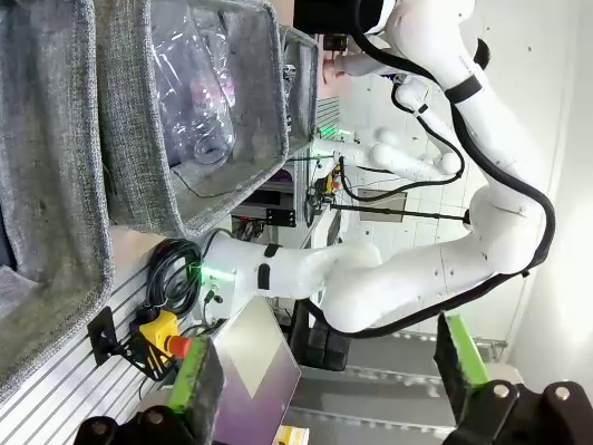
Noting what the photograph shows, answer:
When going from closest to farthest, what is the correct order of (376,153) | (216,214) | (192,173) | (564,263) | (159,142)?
(159,142) < (216,214) < (192,173) < (376,153) < (564,263)

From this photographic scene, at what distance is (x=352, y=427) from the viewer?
3.030 m

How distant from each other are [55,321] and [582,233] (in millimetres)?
3245

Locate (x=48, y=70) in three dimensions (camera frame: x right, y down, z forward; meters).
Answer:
(-0.161, -0.098, 0.215)

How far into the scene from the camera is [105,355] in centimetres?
56.8

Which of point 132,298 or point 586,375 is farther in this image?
point 586,375

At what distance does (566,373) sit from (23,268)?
11.032 feet

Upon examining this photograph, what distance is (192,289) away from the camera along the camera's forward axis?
0.803 meters

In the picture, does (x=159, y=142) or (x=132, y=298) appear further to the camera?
(x=132, y=298)

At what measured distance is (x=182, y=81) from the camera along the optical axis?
18.18 inches

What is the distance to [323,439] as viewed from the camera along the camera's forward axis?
2.948 m

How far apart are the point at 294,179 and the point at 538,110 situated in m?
2.401

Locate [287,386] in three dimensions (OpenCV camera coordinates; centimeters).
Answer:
(-3.0, 48.3, 112.9)

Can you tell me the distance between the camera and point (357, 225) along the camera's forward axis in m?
3.228

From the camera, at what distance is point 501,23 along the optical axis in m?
2.778

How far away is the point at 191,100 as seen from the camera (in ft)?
1.610

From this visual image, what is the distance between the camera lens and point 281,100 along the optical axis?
0.533 meters

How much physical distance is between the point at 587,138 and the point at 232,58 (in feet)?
9.895

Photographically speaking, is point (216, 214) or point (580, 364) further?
point (580, 364)

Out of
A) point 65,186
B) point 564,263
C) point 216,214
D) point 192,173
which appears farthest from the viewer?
point 564,263

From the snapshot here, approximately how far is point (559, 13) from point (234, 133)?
11.159ft

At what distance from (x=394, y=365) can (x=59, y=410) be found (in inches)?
137.72

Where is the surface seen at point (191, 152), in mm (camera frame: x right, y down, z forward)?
(-135, -90, 503)
